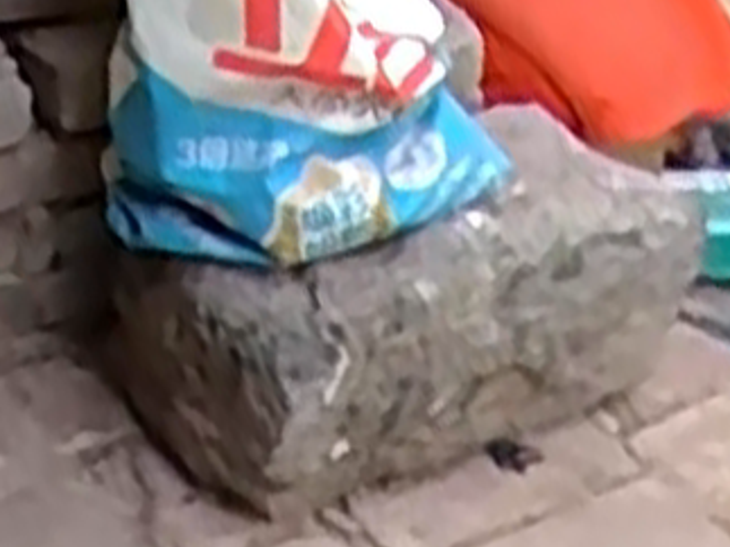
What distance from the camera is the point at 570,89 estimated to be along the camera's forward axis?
1.393 metres

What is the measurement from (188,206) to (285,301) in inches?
3.40

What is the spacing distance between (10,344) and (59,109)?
0.649 feet

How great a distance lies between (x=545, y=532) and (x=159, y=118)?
397mm

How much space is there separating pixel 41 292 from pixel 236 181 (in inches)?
9.61

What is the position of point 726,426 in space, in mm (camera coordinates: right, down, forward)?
(262, 111, 1368)

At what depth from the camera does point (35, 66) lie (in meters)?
1.150

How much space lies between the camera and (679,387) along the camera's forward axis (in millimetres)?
1393

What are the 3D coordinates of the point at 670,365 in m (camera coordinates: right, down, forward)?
(0.230, 0.069, 1.411)

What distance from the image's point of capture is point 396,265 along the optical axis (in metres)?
1.138

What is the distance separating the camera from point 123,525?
1171 mm

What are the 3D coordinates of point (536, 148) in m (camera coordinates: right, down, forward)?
(0.122, -0.091, 1.301)

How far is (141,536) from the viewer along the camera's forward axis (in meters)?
1.165

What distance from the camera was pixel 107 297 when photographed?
126.2 centimetres

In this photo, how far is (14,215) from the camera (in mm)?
1190

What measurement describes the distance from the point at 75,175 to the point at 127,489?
0.215 m

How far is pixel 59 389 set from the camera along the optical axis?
1257 millimetres
